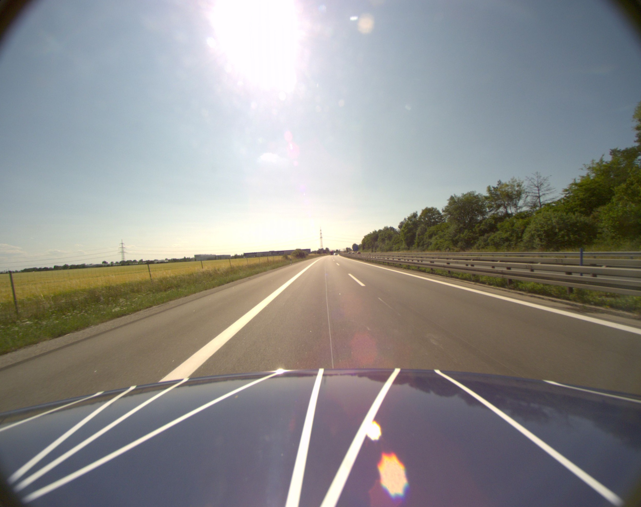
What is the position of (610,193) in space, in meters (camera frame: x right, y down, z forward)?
(30.77, -6.68, 23.96)

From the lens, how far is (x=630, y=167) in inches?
808

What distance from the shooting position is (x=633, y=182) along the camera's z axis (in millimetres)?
19542

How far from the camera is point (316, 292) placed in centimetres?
926

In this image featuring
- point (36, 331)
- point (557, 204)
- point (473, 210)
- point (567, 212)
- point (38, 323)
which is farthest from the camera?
point (473, 210)

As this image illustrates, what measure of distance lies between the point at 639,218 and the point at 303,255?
69544 mm

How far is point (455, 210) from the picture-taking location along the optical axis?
4294 cm

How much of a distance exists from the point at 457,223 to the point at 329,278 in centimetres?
4127

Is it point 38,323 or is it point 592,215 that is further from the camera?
point 592,215

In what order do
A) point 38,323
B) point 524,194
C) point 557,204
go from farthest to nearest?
1. point 524,194
2. point 557,204
3. point 38,323

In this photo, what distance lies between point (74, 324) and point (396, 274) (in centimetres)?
1586

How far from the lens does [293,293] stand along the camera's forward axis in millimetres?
9408

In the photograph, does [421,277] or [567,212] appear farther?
[567,212]

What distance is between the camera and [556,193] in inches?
1237

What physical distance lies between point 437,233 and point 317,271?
1774 inches

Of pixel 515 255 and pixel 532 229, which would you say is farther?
pixel 532 229

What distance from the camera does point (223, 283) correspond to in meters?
13.4

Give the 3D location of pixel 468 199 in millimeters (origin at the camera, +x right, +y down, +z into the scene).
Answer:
(27885, -10648, 42894)

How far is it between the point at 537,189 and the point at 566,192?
5462 mm

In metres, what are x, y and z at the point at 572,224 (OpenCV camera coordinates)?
(25.42, -3.20, 22.83)

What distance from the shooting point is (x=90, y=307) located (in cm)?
731

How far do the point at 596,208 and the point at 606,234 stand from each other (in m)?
6.46

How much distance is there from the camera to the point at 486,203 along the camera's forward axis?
140ft
